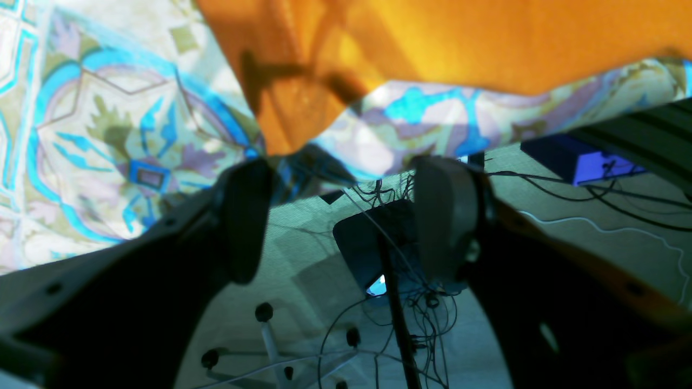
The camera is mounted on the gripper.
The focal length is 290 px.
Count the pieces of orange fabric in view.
There is one piece of orange fabric.
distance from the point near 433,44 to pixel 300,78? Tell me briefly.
Straight-line distance, the point near 433,44 to pixel 300,78: 4.4cm.
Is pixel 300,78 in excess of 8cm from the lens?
Yes
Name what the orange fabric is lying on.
The floral patterned covering
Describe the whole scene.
A dark two-fingered gripper is seen from above, in front of a pale patterned covering with blue and purple floral designs and a piece of orange fabric lying on it. Beyond the edge is a greyish-green floor with tangled cables, a black box-like object and part of a wheeled base. A blue-purple box is at the right.
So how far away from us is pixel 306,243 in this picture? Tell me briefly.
From the lens, pixel 306,243 is about 98.8cm away.
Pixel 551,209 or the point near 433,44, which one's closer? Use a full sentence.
Out of the point near 433,44 and pixel 551,209, closest to the camera is the point near 433,44.
